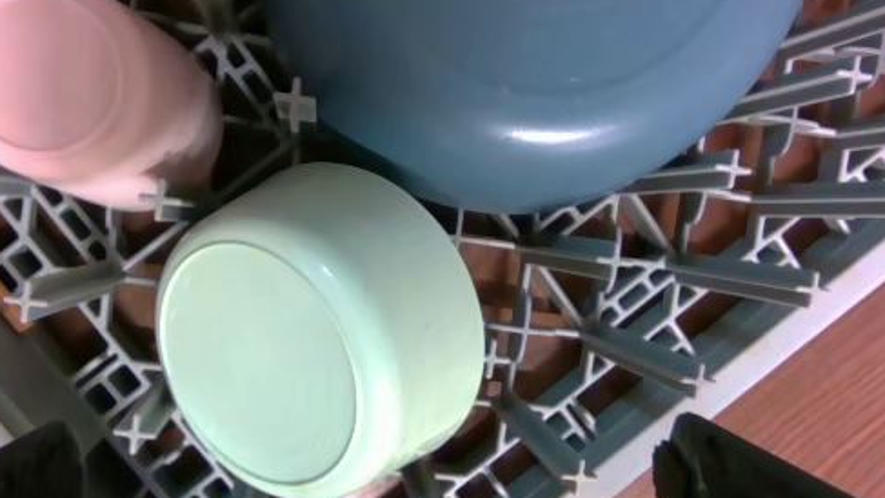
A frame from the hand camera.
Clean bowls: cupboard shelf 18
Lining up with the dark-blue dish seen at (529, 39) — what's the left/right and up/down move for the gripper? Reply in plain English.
Just 2.0 inches to the right and 2.2 inches up.
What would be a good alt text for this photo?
Pink, mint-green and blue dishes rest upside down in a grey rack.
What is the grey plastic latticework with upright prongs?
It is a dish rack.
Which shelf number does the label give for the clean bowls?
Shelf 18
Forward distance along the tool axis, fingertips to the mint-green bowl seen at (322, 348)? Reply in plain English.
It's 2.8 inches.
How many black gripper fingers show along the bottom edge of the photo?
Two black gripper fingers show there.
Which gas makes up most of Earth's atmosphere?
Nitrogen makes up most of Earth's atmosphere.
